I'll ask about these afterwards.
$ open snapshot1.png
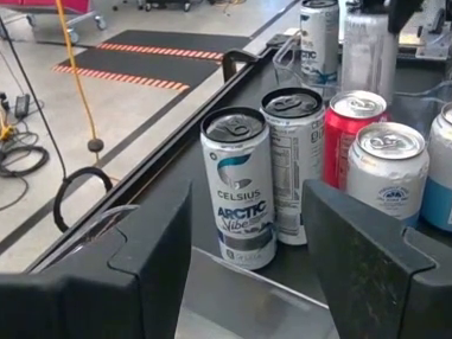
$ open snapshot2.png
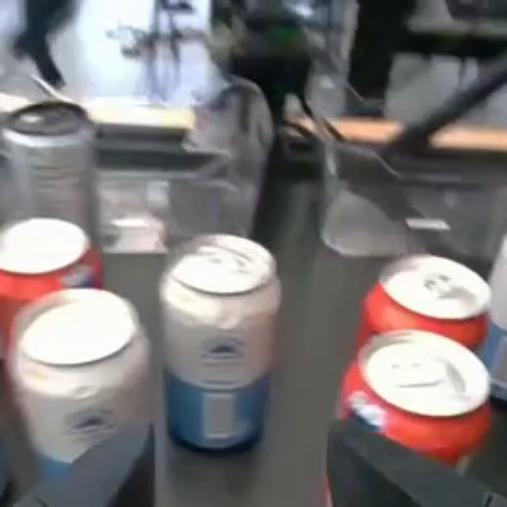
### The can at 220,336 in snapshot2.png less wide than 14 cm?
yes

